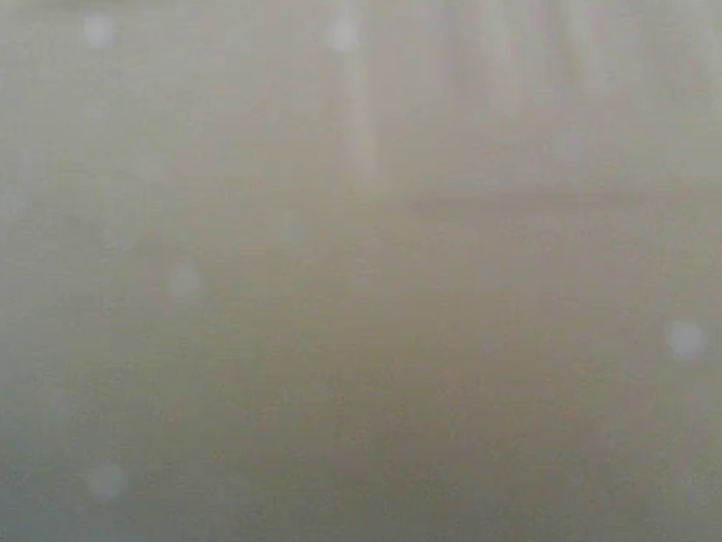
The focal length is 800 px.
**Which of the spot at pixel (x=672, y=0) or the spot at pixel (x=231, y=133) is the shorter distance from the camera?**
the spot at pixel (x=231, y=133)

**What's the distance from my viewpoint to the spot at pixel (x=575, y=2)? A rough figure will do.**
226 mm

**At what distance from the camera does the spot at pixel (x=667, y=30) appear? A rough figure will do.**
219 mm

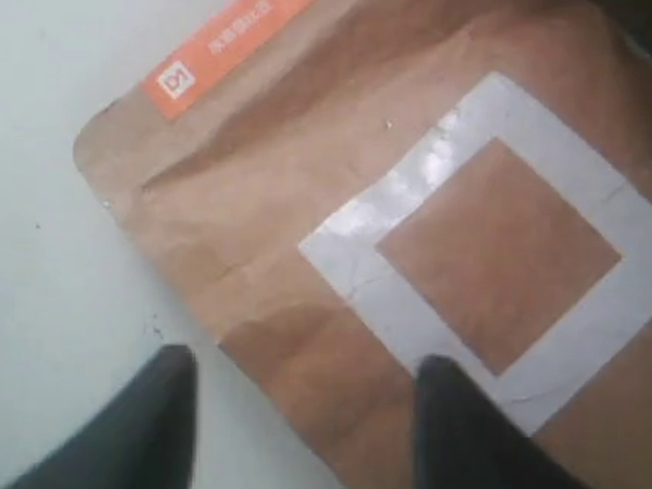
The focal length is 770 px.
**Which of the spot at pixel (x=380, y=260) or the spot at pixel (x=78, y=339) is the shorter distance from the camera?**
the spot at pixel (x=380, y=260)

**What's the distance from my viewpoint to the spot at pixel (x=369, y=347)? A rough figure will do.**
170 mm

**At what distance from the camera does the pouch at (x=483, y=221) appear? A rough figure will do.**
175 mm

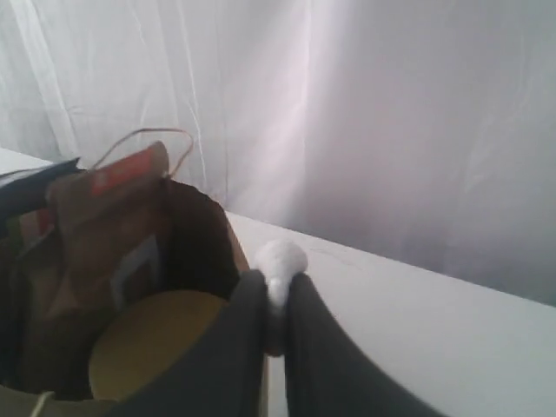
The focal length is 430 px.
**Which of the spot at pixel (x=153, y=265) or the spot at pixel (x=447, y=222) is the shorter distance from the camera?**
the spot at pixel (x=153, y=265)

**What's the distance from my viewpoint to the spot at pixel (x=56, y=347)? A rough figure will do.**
247 mm

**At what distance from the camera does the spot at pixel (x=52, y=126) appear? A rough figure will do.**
973 mm

